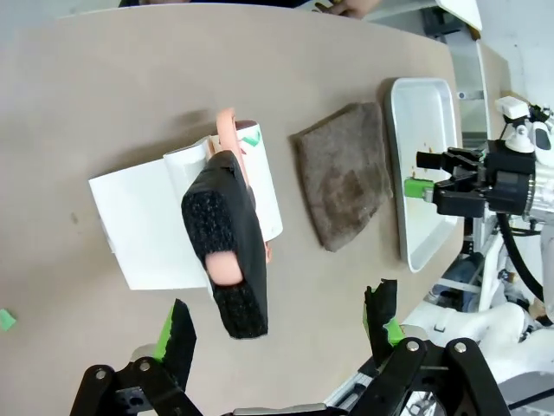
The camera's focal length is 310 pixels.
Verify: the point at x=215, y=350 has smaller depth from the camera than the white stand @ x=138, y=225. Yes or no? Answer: no
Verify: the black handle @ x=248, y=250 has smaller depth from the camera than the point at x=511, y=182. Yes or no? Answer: yes
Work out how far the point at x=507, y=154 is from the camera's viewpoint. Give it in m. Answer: around 0.283m
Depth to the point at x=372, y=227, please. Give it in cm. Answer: around 49.3cm
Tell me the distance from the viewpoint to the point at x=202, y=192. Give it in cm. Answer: around 12.5cm
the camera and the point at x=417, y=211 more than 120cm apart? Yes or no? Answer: no
